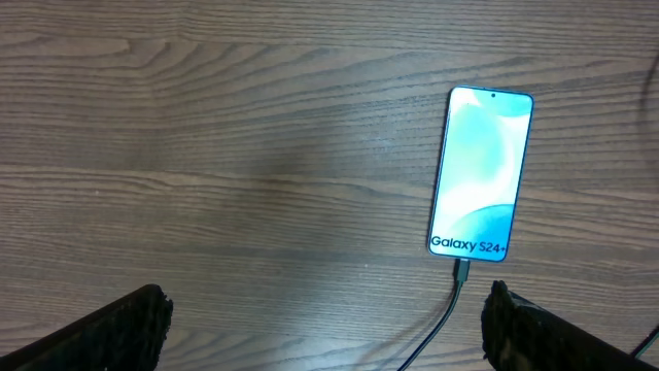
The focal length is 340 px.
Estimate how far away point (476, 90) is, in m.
0.300
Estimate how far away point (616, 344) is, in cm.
33.2
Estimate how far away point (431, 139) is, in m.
0.314
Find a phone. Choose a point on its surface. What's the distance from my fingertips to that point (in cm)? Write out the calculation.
Where the fingertips would meet: at (326, 304), depth ≈ 9.5 cm
Phone: at (488, 114), depth ≈ 30.2 cm
Forward = object depth - fingertip depth = 30.2 - 9.5 = 20.7 cm
Right of the fingertips ≈ 14.5 cm
Down from the fingertips ≈ -9.8 cm
Distance = √(forward² + right² + down²) = √(20.7² + 14.5² + (-9.8)²) = 27.1 cm
